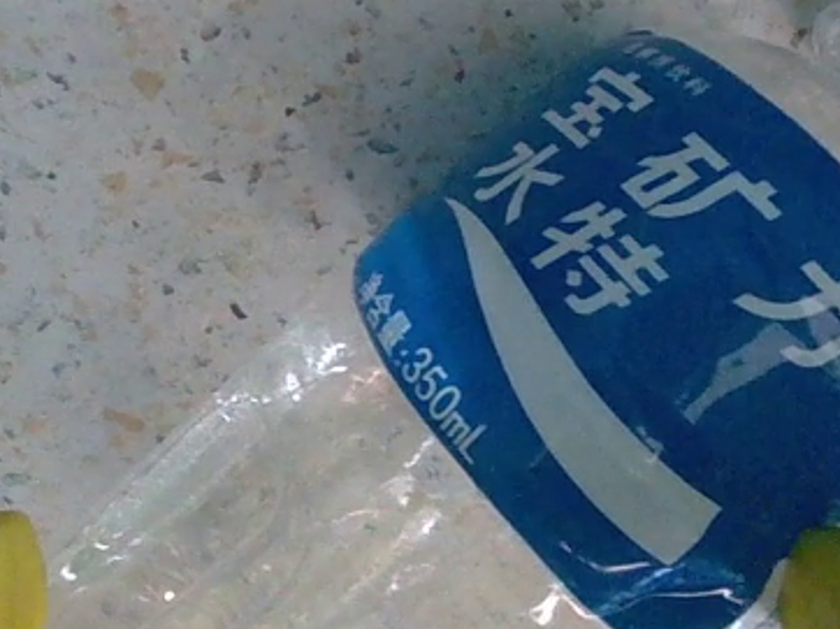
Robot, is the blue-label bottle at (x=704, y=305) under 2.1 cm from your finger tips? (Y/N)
N
